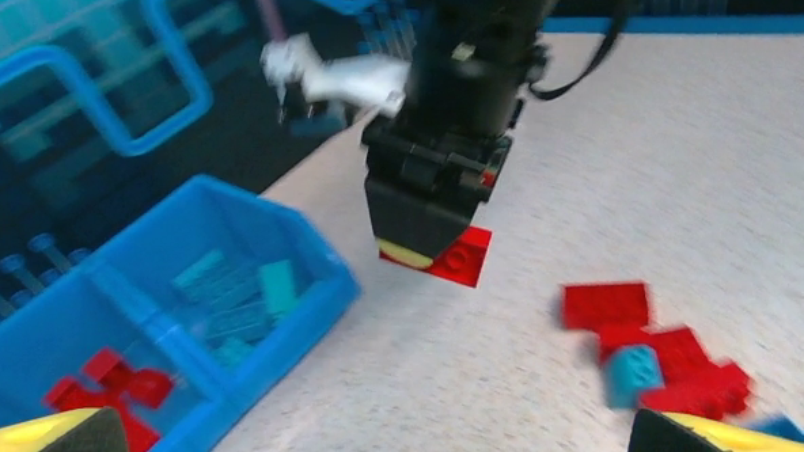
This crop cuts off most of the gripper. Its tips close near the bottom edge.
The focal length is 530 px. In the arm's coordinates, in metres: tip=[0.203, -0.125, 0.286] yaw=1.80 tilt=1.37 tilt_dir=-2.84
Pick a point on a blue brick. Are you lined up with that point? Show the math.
Blue brick: at (633, 373)
Where the gripper would land if it went straight down: below the picture
Offset right in the picture ≈ 0.097 m
Offset up in the picture ≈ 0.167 m
Picture right, in the arm's axes = (cos(yaw), sin(yaw)) = (cos(1.80), sin(1.80)) = (-0.227, 0.974)
Picture up, in the arm's axes = (-sin(yaw), cos(yaw)) = (-0.974, -0.227)
Move = offset right × picture right + offset up × picture up = 0.097 × (-0.227, 0.974) + 0.167 × (-0.974, -0.227) = (-0.185, 0.057) m
Goal = tip + move = (0.203, -0.125) + (-0.185, 0.057) = (0.018, -0.068) m
Distance to move = √((-0.185)² + 0.057²) = 0.194 m
Lined up (within 0.02 m)? 0.194 ≥ 0.02, so no
